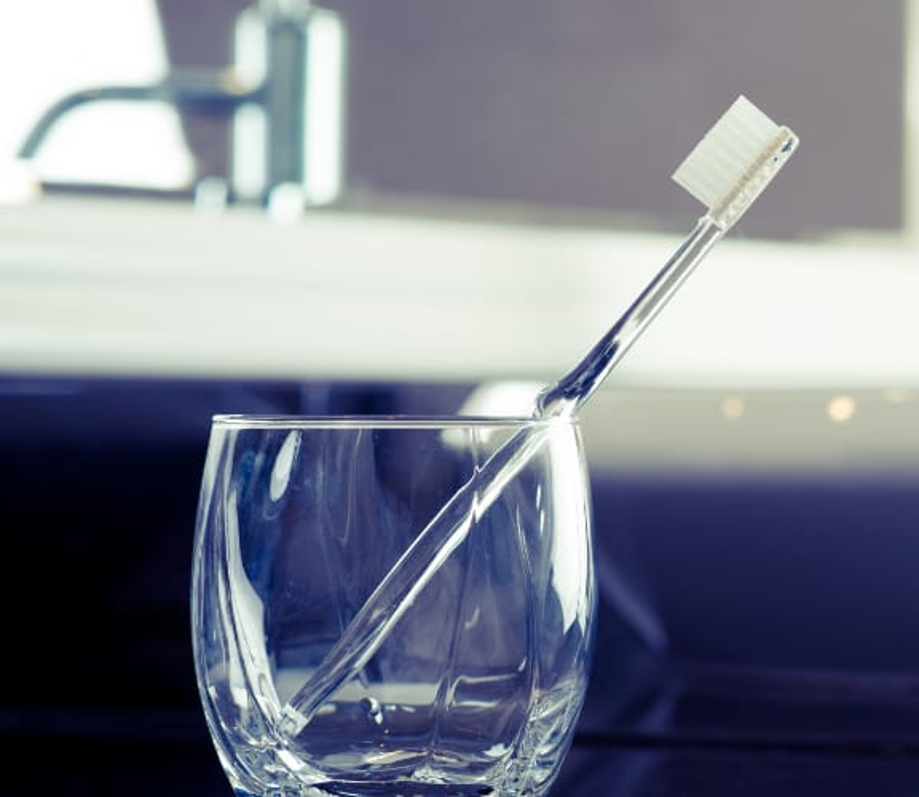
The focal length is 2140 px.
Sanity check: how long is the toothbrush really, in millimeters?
Approx. 174 millimetres

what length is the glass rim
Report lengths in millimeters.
Approx. 80 millimetres

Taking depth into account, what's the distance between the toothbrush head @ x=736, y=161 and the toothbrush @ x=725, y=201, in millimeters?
Approx. 9 millimetres

